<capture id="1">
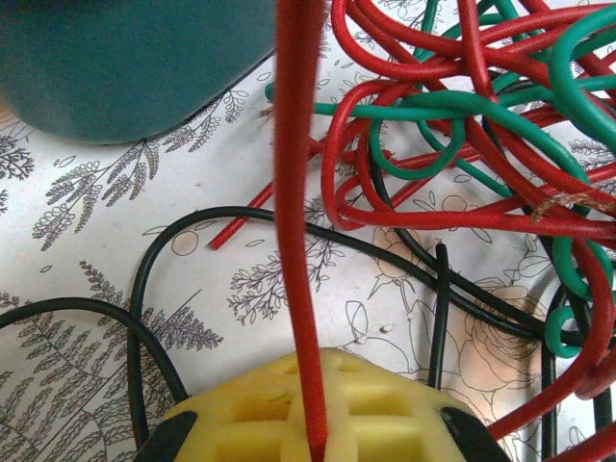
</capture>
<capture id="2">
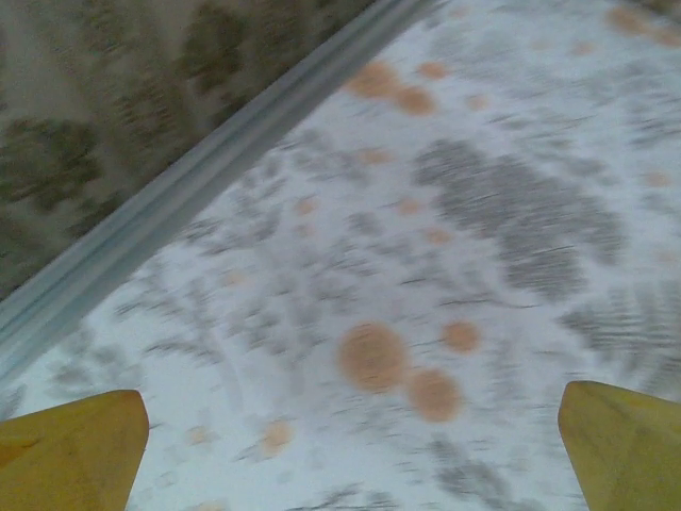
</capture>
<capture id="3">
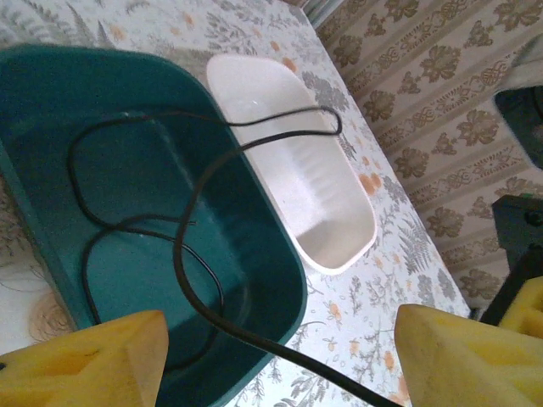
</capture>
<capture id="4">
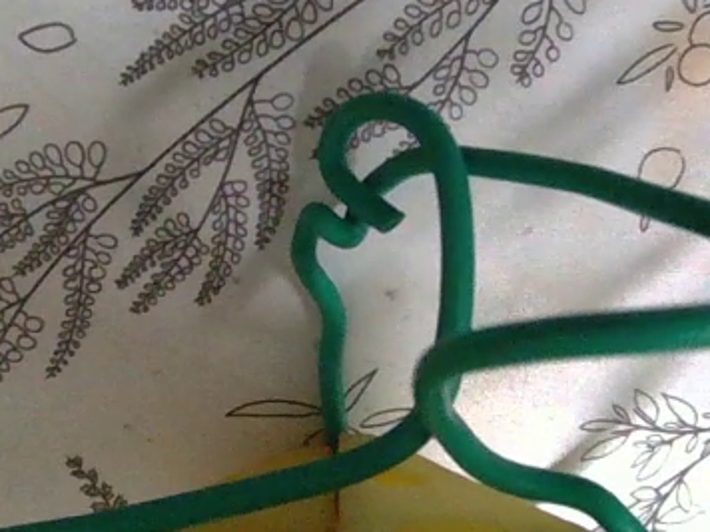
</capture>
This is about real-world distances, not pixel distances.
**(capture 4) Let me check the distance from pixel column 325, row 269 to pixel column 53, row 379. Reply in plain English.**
The distance of pixel column 325, row 269 from pixel column 53, row 379 is about 3.3 cm.

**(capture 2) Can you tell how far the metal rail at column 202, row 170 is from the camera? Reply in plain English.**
The z-distance from the camera to the metal rail at column 202, row 170 is 30.1 cm.

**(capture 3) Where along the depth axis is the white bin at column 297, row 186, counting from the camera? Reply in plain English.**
Looking through the camera, the white bin at column 297, row 186 is about 42.2 cm away.

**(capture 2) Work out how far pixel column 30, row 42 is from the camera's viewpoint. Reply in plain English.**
Along the camera's viewing axis, pixel column 30, row 42 is 20.7 cm out.

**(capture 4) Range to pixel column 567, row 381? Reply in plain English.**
From where the picture was taken, pixel column 567, row 381 is about 9.8 cm away.

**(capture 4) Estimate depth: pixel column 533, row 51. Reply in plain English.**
From where the picture was taken, pixel column 533, row 51 is about 8.6 cm away.

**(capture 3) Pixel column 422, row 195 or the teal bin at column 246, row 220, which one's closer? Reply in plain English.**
Depth-wise, of the teal bin at column 246, row 220 and pixel column 422, row 195, the nearer is the teal bin at column 246, row 220.

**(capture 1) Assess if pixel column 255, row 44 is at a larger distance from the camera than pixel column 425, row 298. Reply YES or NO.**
YES

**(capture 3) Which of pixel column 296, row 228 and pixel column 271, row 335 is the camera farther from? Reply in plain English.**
Of the pair pixel column 296, row 228 and pixel column 271, row 335, the one farther out is pixel column 296, row 228.

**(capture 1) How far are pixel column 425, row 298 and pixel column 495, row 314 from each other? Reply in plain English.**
Taking depth into account, pixel column 425, row 298 and pixel column 495, row 314 are 2.0 cm apart.

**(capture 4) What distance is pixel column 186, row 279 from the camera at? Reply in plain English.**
The distance between the lens and pixel column 186, row 279 is 8.7 cm.

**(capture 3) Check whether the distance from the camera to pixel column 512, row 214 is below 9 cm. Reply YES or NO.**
NO

